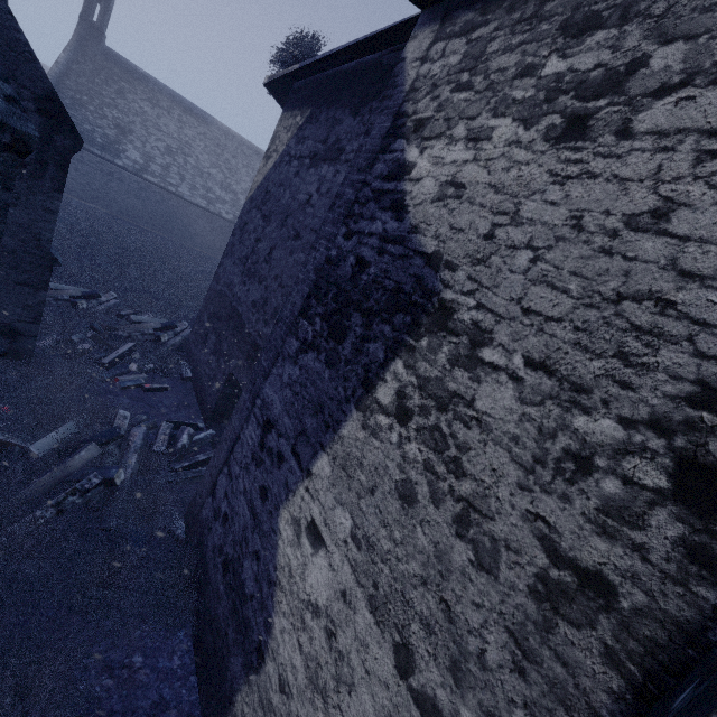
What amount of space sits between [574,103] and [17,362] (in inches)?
320

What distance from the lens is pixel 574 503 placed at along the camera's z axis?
62.0 inches

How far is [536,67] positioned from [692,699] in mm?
3097

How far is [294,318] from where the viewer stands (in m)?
4.05

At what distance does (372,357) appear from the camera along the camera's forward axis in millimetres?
2850

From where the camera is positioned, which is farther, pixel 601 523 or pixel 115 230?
pixel 115 230

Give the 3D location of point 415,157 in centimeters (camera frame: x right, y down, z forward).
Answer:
(49, -173, 309)

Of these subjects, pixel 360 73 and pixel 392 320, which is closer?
pixel 392 320

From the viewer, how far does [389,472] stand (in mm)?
2422

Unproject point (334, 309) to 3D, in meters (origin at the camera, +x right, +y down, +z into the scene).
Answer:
(-0.23, -0.47, 3.46)

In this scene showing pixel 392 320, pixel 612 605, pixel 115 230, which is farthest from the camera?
pixel 115 230

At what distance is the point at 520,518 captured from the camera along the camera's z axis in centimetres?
173

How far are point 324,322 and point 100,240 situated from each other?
16.0 meters

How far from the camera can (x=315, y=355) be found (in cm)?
351

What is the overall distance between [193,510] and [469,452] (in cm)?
435

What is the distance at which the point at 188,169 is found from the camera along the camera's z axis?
82.9ft

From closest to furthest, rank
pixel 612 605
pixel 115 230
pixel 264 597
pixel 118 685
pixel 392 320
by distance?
pixel 612 605 < pixel 392 320 < pixel 264 597 < pixel 118 685 < pixel 115 230

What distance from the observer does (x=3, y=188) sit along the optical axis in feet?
9.46

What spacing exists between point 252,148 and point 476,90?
33.5 meters

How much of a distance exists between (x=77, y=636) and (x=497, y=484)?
14.0ft

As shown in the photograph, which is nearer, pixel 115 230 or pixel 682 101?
pixel 682 101

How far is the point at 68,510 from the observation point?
4.20m

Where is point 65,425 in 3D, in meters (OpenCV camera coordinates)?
(-4.26, 0.97, 5.21)
